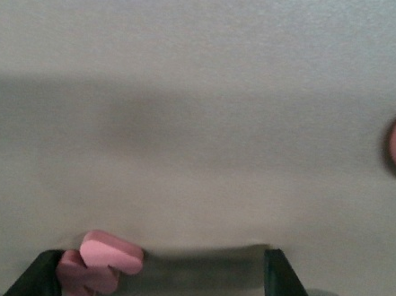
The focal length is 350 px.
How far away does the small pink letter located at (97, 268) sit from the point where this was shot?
138 mm
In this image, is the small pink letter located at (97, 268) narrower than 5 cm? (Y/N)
Y
